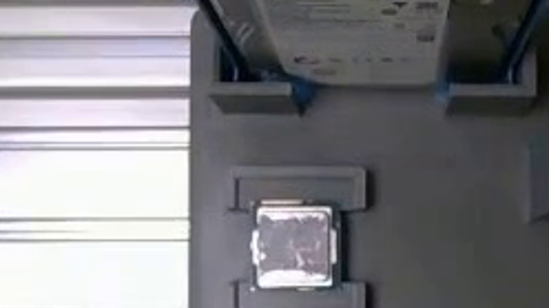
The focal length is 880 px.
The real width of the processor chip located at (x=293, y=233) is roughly three centimetres.
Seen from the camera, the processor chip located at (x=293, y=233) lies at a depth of thirty-five centimetres.
